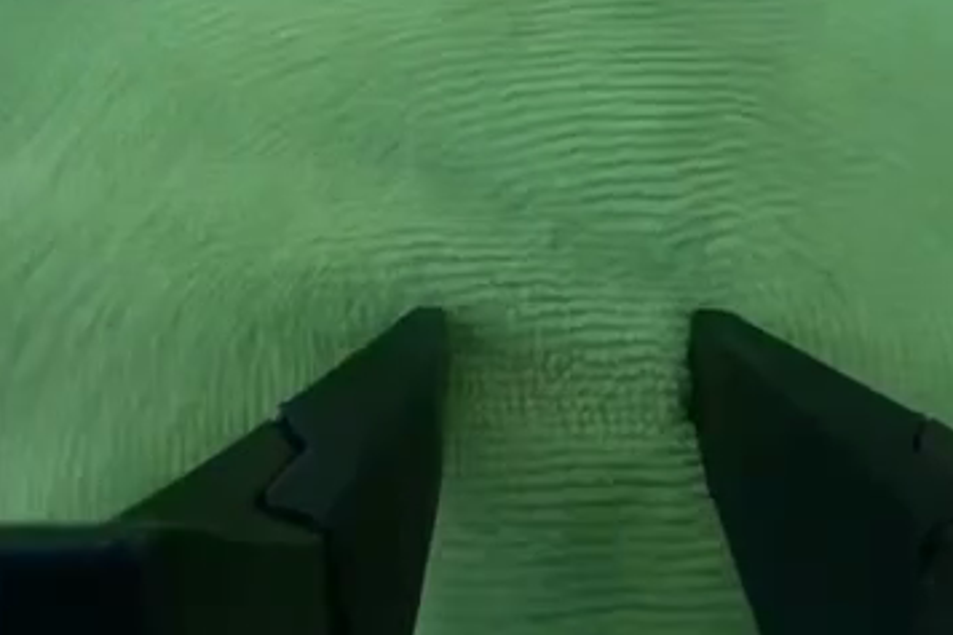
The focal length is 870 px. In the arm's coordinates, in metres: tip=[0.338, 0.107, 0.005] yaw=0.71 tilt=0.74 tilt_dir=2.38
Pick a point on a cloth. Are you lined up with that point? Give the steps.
Cloth: at (571, 22)
Where the gripper would land if lowered vertically: (572, 346)
Gap right in the image ≈ 0.002 m
Gap up in the image ≈ 0.045 m
Image right, in the arm's axes = (cos(yaw), sin(yaw)) = (cos(0.71), sin(0.71)) = (0.758, 0.652)
Image up, in the arm's axes = (-sin(yaw), cos(yaw)) = (-0.652, 0.758)
Move = gap right * image right + gap up * image up = 0.002 * (0.758, 0.652) + 0.045 * (-0.652, 0.758) = (-0.028, 0.035) m
Target = tip + move = (0.338, 0.107) + (-0.028, 0.035) = (0.310, 0.142) m
Length of the move = sqrt((-0.028)^2 + 0.035^2) = 0.045 m
Lined up (within 0.02 m)? 0.045 >= 0.02, so no
